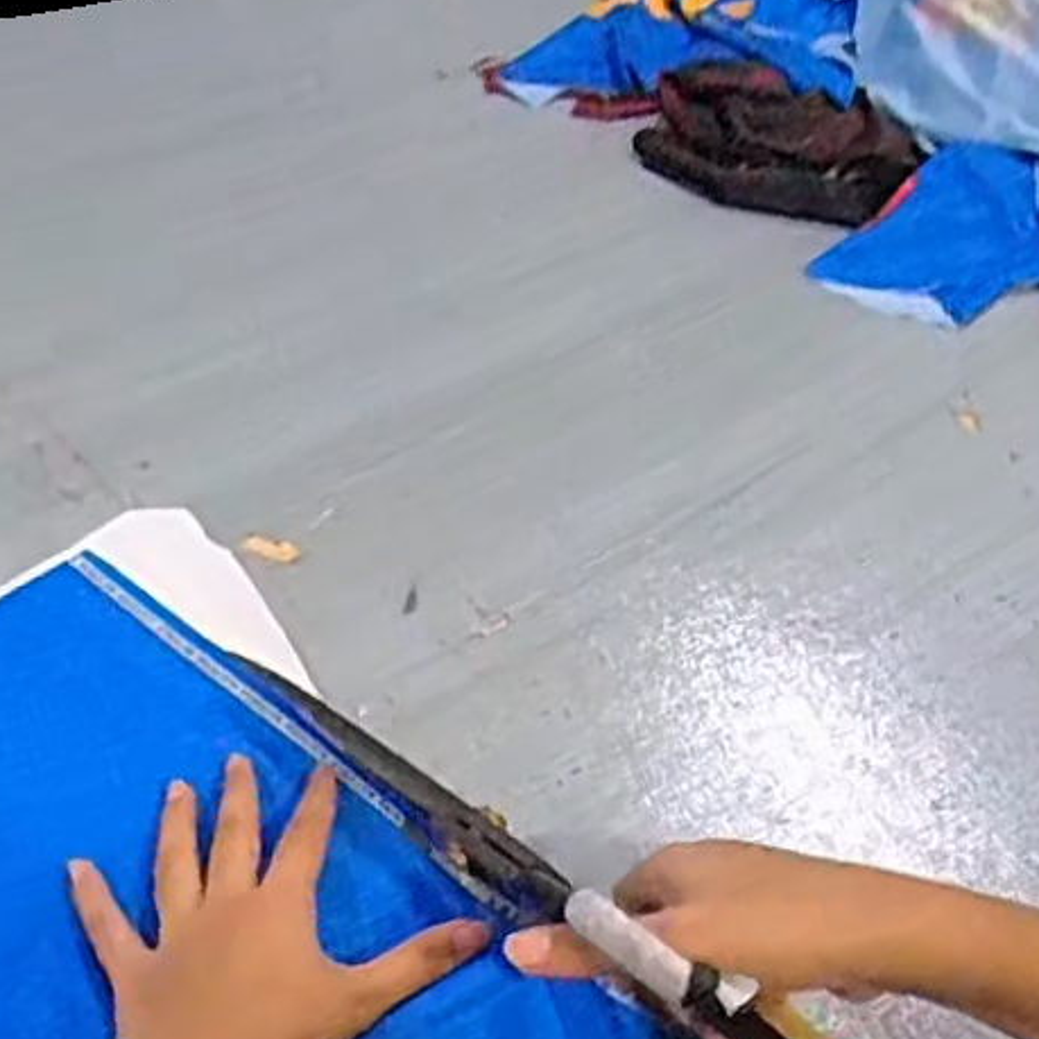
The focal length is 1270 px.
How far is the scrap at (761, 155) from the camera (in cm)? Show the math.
Edges: (655, 91), (910, 179)
Physical size ~ 19.1 cm
Apparent size = sqrt((910 - 655)**2 + (179 - 91)**2) = 270 px
Distance from the camera = focal length * physical size / apparent size = 1270 * 19.1 / 270 = 89.8 cm
